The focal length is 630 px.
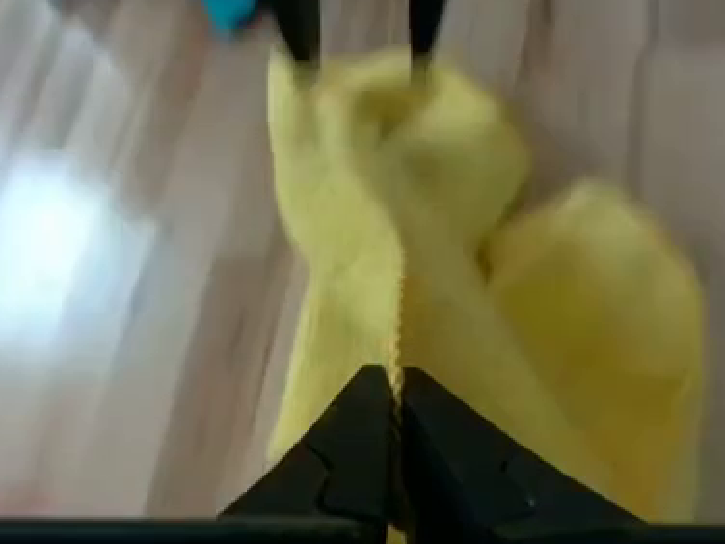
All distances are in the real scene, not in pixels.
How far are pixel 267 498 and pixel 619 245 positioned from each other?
171 mm

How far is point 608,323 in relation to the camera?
0.643 ft

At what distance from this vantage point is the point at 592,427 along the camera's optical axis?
18.8cm

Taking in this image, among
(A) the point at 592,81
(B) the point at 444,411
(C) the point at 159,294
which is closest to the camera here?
(B) the point at 444,411

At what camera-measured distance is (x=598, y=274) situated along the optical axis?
19.9 centimetres

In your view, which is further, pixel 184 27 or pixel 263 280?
pixel 184 27

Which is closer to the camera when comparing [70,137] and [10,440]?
[10,440]

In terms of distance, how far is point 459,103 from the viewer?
0.713ft

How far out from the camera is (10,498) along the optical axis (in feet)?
0.950

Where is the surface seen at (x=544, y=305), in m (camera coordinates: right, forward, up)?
(0.057, 0.198, -0.011)

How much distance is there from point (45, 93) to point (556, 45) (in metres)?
0.321

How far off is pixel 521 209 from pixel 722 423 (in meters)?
0.100

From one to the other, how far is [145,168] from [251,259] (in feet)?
0.325

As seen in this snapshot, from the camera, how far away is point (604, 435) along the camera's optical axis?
0.613 ft

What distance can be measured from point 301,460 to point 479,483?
0.065 feet

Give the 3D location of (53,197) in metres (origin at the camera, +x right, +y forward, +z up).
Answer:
(-0.181, 0.360, 0.043)

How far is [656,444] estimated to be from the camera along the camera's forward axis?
184 mm

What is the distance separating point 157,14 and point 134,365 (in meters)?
0.226

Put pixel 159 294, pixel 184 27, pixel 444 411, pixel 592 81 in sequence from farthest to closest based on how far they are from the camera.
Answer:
pixel 184 27 > pixel 159 294 > pixel 592 81 > pixel 444 411

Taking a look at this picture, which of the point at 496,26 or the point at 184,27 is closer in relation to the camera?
the point at 496,26

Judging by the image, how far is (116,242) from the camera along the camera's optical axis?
0.325 metres

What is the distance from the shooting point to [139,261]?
12.33 inches

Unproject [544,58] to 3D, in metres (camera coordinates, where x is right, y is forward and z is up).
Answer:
(0.075, 0.263, 0.088)
